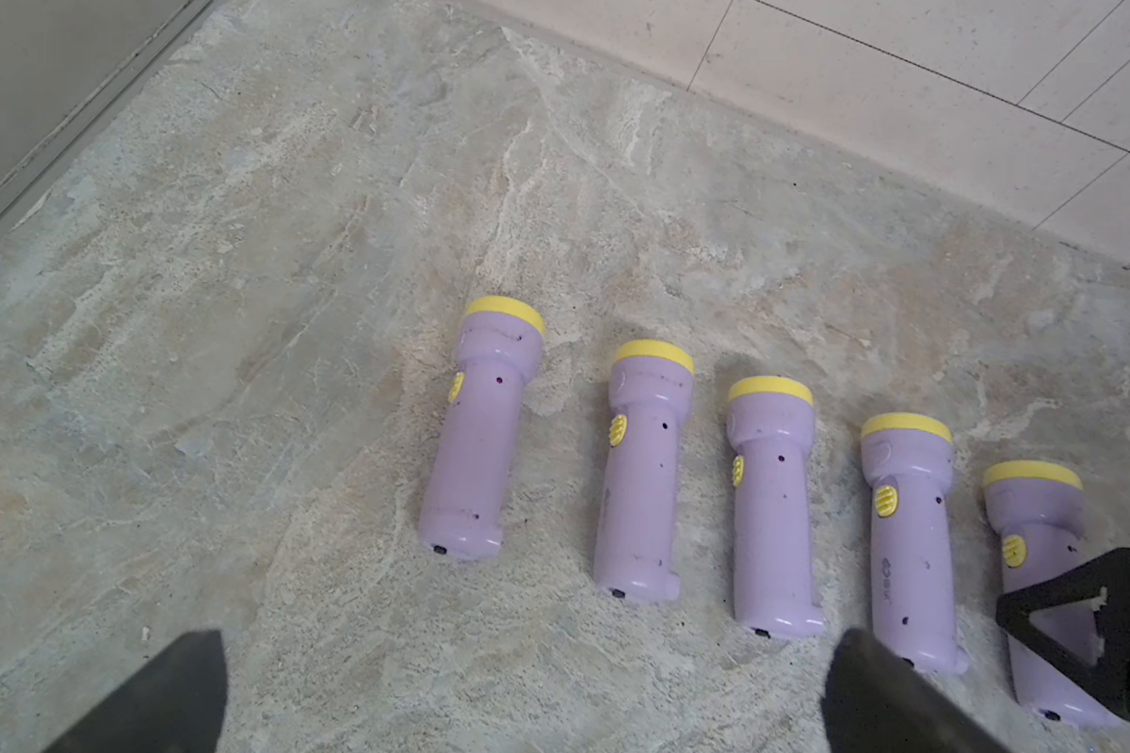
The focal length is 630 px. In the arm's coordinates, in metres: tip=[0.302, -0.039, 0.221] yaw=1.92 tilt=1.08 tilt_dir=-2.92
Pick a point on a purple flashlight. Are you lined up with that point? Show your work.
Purple flashlight: pixel (502, 327)
Going straight down, the gripper lands at: (407, 720)
Gap right in the picture ≈ 0.028 m
Gap up in the picture ≈ 0.157 m
Picture right, in the arm's axes = (cos(yaw), sin(yaw)) = (cos(1.92), sin(1.92)) = (-0.342, 0.940)
Picture up, in the arm's axes = (-sin(yaw), cos(yaw)) = (-0.940, -0.342)
Move = gap right * picture right + gap up * picture up = 0.028 * (-0.342, 0.940) + 0.157 * (-0.940, -0.342) = (-0.157, -0.027) m
Goal = tip + move = (0.302, -0.039) + (-0.157, -0.027) = (0.145, -0.066) m
Length of the move = sqrt((-0.157)^2 + (-0.027)^2) = 0.159 m
Lined up (within 0.02 m)? 0.159 >= 0.02, so no
